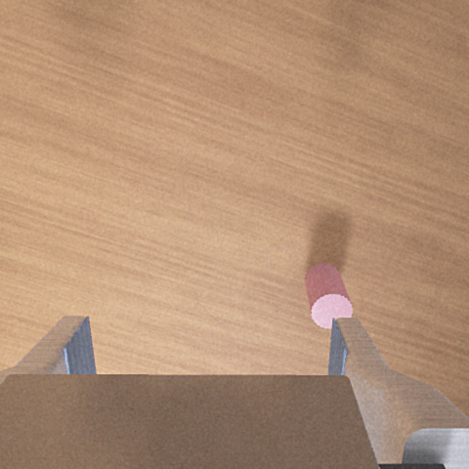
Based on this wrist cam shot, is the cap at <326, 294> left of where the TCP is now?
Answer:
no
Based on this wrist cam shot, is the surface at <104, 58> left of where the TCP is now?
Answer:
yes
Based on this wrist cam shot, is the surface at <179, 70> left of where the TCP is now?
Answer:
yes
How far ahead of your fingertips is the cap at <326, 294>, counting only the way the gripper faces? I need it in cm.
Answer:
5.0 cm in the pointing direction.
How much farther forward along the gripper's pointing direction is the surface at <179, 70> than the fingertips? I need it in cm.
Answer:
7.2 cm or so.
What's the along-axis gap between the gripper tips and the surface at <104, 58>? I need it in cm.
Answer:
About 7.2 cm along the axis.
